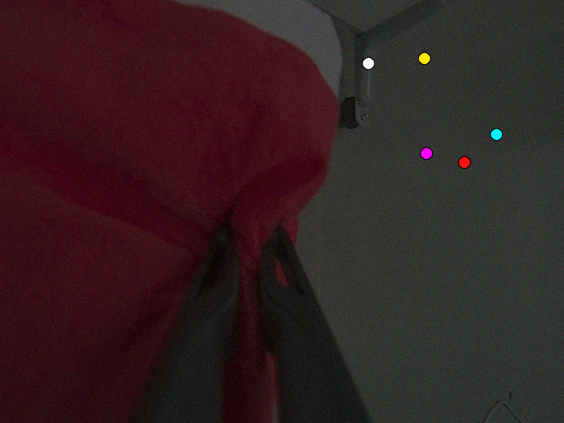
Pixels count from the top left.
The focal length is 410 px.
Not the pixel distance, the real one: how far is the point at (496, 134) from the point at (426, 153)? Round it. Going straight from the point at (496, 134) to the point at (426, 153) covers 0.42 metres.
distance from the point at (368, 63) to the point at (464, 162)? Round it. The point at (464, 162) lies at a distance from the point at (368, 63) of about 0.46 metres.
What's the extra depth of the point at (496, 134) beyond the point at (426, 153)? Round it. The camera's distance to the point at (496, 134) is greater than its distance to the point at (426, 153) by 0.27 metres.
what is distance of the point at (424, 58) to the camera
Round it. From the viewpoint of this photo, the point at (424, 58) is 1.16 metres away.
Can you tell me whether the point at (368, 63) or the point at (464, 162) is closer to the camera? Between the point at (368, 63) and the point at (464, 162), the lens is nearest to the point at (368, 63).
